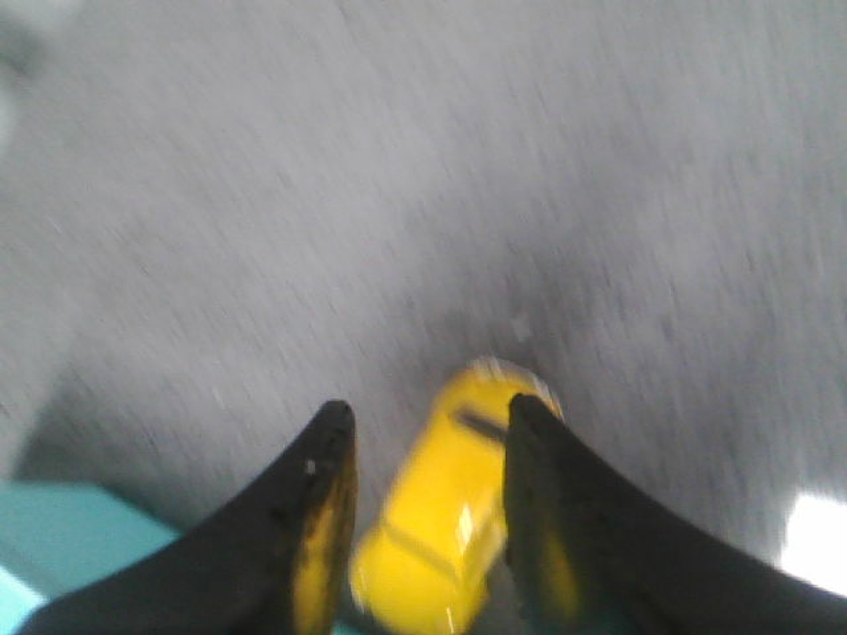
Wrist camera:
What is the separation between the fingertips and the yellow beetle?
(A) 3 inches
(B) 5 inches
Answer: B
